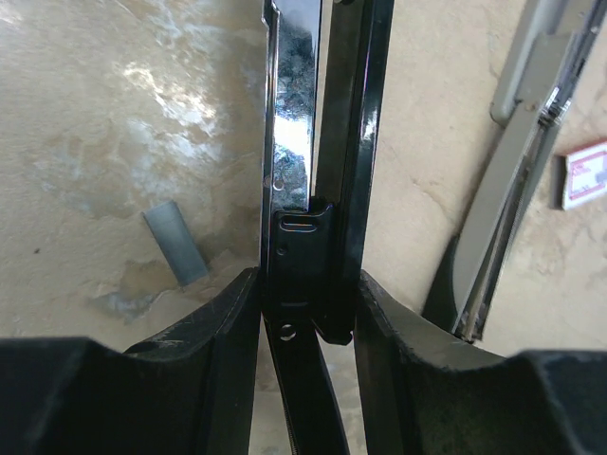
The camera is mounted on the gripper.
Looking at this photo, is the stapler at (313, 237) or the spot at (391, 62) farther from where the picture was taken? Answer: the spot at (391, 62)
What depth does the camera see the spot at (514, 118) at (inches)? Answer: 8.2 inches
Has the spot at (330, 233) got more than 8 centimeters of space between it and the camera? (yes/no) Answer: yes
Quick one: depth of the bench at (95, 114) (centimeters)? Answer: 12.9 centimeters
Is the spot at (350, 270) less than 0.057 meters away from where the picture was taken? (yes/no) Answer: no
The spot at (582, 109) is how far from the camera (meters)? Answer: 0.259 meters
